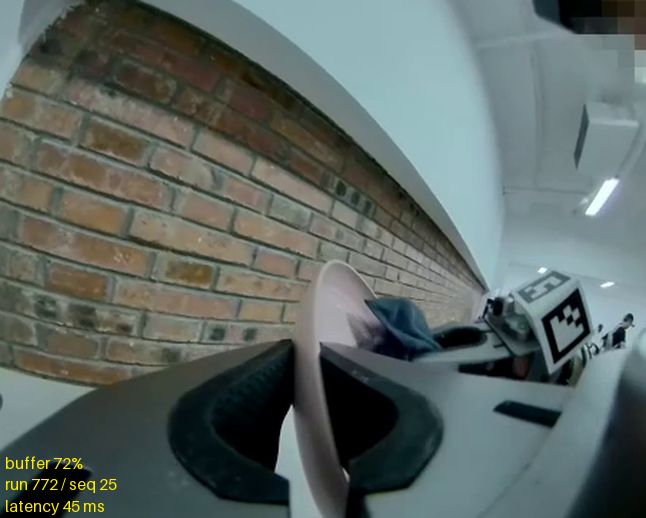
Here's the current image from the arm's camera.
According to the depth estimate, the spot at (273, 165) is 419 mm from the camera.
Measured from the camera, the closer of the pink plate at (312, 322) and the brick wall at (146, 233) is the pink plate.
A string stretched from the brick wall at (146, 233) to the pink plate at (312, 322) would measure 340 mm.
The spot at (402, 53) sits 395 mm from the camera.
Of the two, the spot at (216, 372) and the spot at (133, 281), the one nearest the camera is the spot at (216, 372).
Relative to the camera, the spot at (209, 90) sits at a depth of 290 mm.
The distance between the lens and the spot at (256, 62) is 285 mm.
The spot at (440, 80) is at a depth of 550 mm.
